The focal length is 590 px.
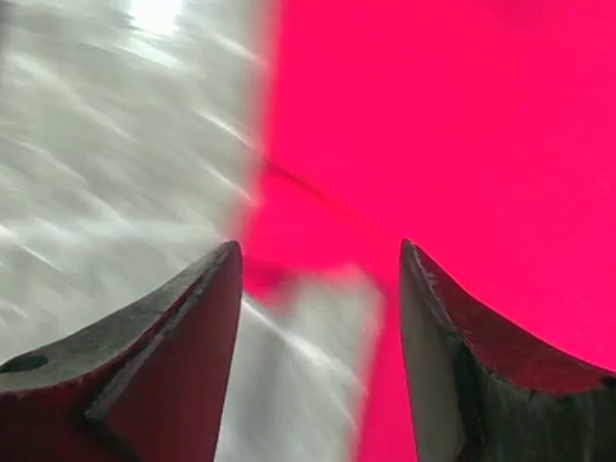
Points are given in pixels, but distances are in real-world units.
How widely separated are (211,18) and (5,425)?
21.0 centimetres

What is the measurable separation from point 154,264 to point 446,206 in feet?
0.408

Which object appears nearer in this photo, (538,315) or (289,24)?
(289,24)

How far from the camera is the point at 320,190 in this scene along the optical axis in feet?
0.808

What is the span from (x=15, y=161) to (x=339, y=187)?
12.9cm

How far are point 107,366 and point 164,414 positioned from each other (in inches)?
0.65

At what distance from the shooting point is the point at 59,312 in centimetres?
24.9

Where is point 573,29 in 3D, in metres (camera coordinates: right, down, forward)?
(0.113, -0.086, 0.241)

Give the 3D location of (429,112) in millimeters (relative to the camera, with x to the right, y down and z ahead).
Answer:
(51, -50, 244)

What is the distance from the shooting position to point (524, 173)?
0.821 ft

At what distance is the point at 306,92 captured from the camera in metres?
0.240

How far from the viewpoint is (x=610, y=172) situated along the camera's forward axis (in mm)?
251

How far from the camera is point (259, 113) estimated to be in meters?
0.240

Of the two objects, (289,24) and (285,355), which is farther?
(285,355)

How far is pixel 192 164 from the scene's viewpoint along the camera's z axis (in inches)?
9.54

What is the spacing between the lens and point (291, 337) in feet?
0.843

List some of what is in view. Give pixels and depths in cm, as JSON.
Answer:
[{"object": "pink-red t-shirt", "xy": [568, 53], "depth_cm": 24.3}]
